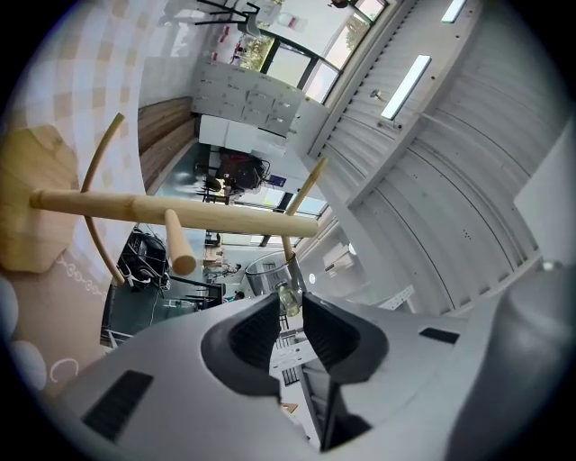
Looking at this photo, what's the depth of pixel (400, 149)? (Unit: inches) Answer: about 52.4 in
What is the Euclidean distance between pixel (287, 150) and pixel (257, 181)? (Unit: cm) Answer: about 107.1 cm
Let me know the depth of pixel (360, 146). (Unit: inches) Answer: about 80.7 in
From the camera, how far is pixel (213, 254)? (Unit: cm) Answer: about 485.3 cm
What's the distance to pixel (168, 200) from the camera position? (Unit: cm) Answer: about 8.0 cm
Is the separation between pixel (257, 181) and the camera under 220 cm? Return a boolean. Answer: false
